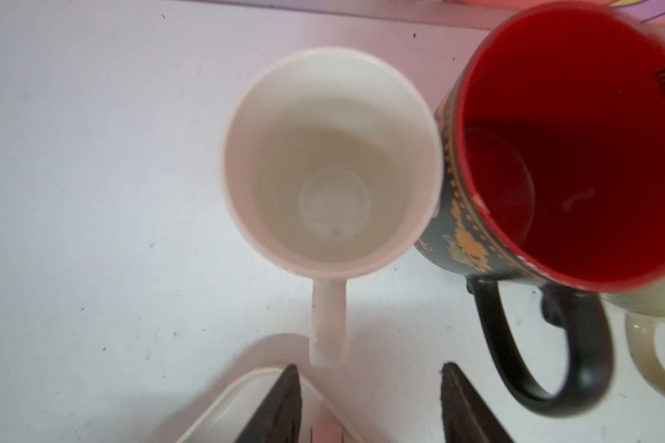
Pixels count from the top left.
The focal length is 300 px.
Within the frame, could more equal-width items be lined up side by side to the right of the handle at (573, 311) than to its left? -> no
Seen from the wrist camera, if the handle were carried over to a box held by the gripper, which way would the handle move, right or left? -> left
Ranking the objects by how close they appear to the image's bottom edge, closest first, does the mug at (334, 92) rank above the handle? -> no
After mirroring the image left-to-right, which would appear higher, the mug or the handle? -> the mug
